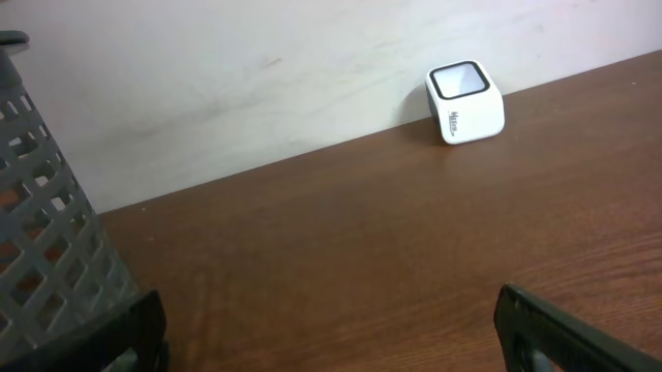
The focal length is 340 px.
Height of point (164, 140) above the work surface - 96 mm
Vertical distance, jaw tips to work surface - 169 mm
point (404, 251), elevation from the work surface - 0 mm
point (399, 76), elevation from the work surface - 81 mm
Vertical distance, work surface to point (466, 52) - 86 mm
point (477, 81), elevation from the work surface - 61 mm
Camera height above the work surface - 244 mm
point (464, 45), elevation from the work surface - 99 mm
